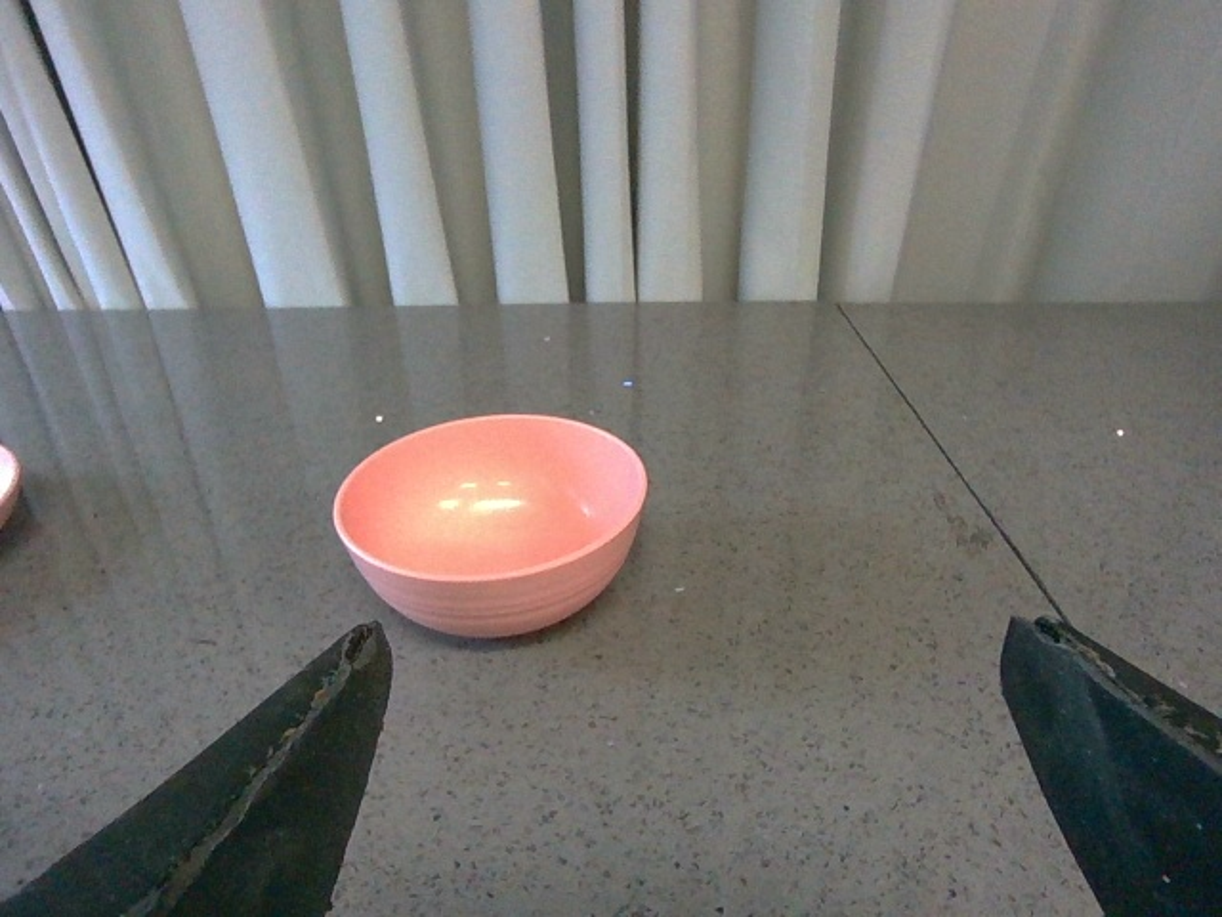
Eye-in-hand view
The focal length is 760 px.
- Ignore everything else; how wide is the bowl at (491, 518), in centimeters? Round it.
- 12 centimeters or so.
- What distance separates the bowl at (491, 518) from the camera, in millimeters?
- Approximately 390 millimeters.
